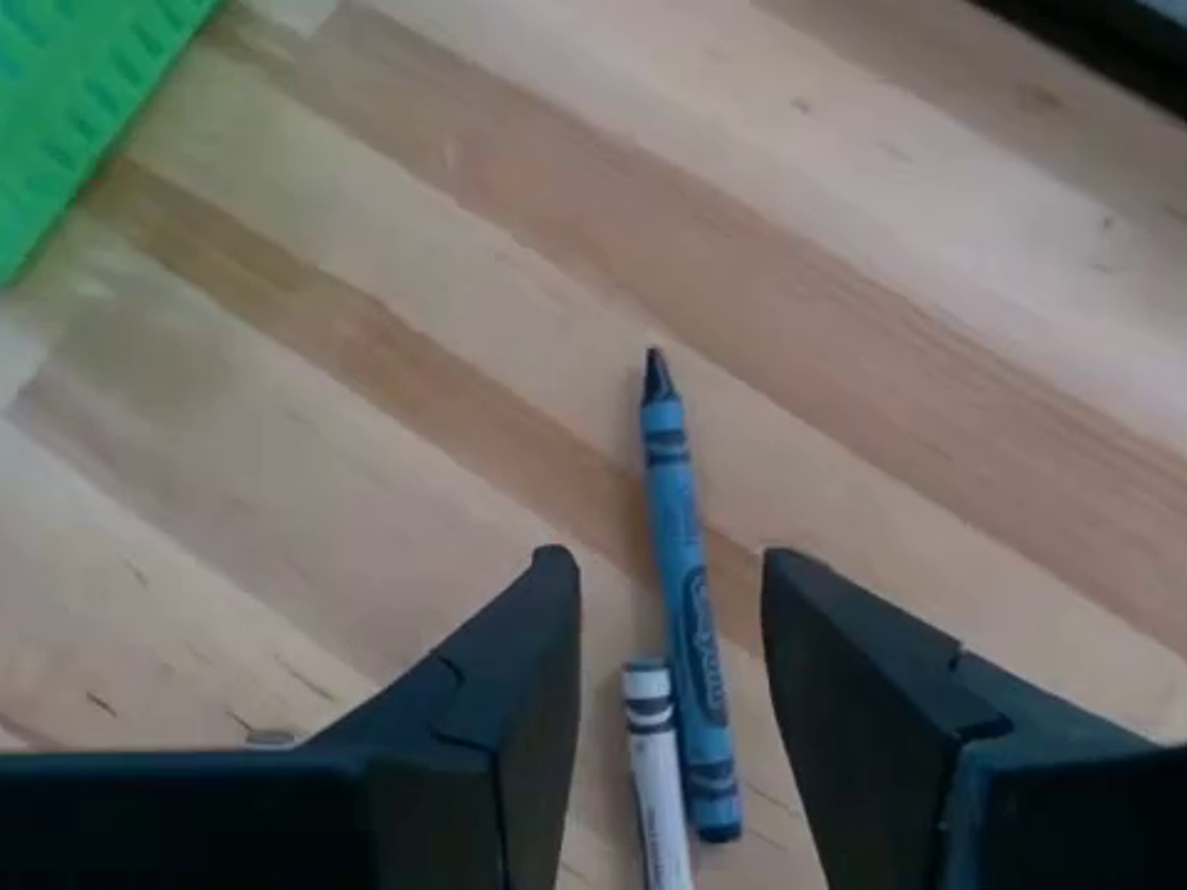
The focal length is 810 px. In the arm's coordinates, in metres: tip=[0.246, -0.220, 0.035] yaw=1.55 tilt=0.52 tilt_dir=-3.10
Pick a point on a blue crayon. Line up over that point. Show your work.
Blue crayon: pixel (671, 480)
Going straight down, the gripper lands at: (671, 580)
Offset right in the image ≈ 0.000 m
Offset up in the image ≈ 0.018 m
Image right, in the arm's axes = (cos(yaw), sin(yaw)) = (cos(1.55), sin(1.55)) = (0.021, 1.000)
Image up, in the arm's axes = (-sin(yaw), cos(yaw)) = (-1.000, 0.021)
Move = offset right × image right + offset up × image up = 0.000 × (0.021, 1.000) + 0.018 × (-1.000, 0.021) = (-0.018, 0.000) m
New position = tip + move = (0.246, -0.220) + (-0.018, 0.000) = (0.228, -0.220) m
Length of the move = √((-0.018)² + 0.000²) = 0.018 m
Lined up before moving (within 0.02 m)? 0.018 < 0.02, so yes
